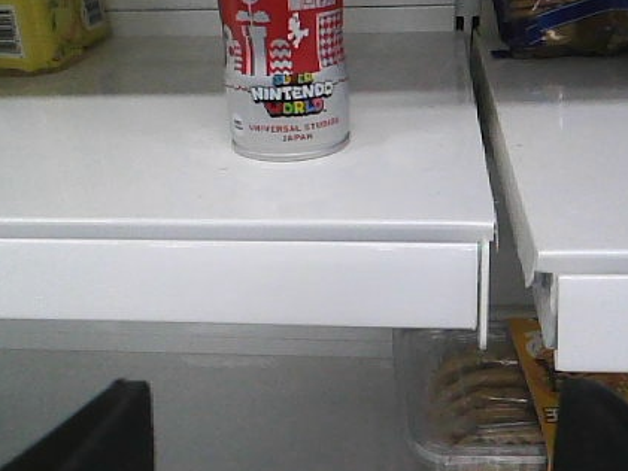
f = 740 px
Looking at point <363, 118> and point <73, 76>, the one further back is point <73, 76>.
The Euclidean distance from point <157, 413> to point <610, 81> measures 452 mm.
By my estimate, point <610, 81> is 390 mm from the camera.
Point <217, 301> and point <73, 76> sit about 264 mm from each other.
Measured from the camera, the closer of point <275, 400> and point <217, 301> is point <217, 301>.
